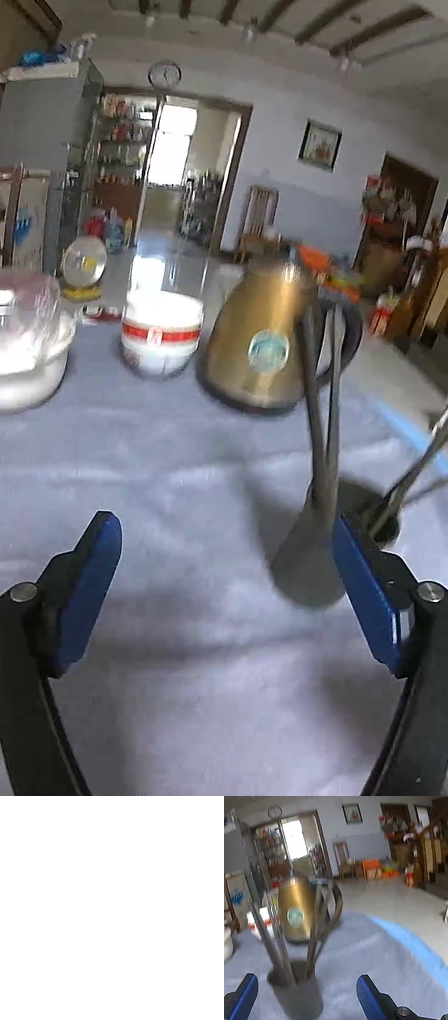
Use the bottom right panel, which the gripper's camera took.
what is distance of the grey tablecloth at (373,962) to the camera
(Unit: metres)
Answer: 0.4
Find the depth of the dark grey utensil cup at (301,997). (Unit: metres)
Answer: 0.2
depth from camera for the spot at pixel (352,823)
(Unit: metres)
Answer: 4.4
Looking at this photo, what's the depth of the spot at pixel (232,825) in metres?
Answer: 2.3
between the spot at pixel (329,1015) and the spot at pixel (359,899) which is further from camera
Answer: spot at pixel (359,899)
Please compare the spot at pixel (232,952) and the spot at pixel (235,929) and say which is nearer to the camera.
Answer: spot at pixel (232,952)
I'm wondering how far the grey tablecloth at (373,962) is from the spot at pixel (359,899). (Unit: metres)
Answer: 2.5
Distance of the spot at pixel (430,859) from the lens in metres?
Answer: 2.7
